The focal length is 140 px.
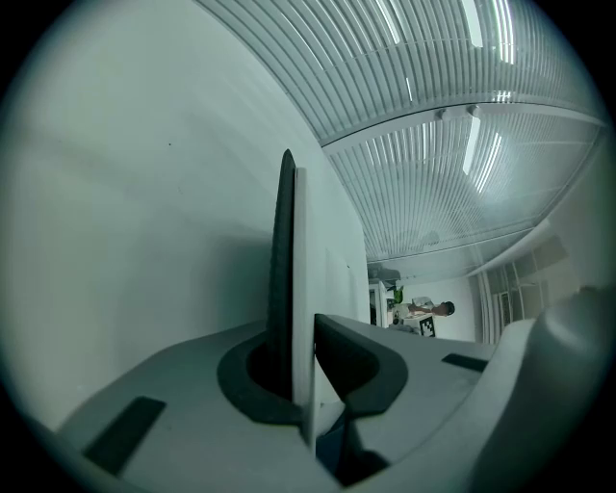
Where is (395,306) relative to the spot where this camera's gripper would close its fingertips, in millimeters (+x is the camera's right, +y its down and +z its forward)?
(1091, 714, 1504)

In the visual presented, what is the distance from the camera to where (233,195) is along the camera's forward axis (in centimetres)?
11.2

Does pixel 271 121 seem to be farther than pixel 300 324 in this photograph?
Yes

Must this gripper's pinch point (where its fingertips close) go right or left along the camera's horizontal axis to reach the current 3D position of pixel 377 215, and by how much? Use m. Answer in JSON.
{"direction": "right", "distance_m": 0.322}

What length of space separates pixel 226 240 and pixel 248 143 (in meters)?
0.11

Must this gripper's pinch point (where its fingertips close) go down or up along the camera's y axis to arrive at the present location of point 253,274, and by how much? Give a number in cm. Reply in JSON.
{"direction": "up", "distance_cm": 2.9}

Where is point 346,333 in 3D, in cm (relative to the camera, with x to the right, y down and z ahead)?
(2.2, 4.9, 7.4)

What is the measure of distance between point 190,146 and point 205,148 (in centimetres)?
1.4

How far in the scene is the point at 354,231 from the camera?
514 mm

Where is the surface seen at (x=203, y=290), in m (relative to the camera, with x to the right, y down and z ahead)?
(-0.070, 0.029, 0.082)

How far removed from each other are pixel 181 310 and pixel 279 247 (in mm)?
73

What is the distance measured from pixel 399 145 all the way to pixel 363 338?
0.49 m

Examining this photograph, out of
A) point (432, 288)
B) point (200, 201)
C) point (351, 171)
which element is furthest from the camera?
point (432, 288)

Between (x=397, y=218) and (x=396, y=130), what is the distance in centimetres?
46.7

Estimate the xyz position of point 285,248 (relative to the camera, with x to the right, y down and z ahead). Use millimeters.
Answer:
(-12, 1, 75)

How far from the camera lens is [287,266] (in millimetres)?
73

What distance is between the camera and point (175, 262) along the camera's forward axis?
7.0 centimetres

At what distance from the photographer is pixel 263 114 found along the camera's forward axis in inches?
6.29

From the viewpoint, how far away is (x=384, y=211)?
2.041ft

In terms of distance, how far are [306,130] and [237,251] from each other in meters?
0.33

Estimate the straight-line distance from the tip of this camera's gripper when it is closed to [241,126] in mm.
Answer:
205

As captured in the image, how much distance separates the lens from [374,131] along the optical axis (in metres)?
0.29

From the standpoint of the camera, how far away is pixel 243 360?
1.95 inches

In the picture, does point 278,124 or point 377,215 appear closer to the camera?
point 278,124

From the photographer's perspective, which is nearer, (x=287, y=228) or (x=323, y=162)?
(x=287, y=228)

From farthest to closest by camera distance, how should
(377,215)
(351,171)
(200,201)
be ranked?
(377,215), (351,171), (200,201)

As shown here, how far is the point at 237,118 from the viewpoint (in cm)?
12.1
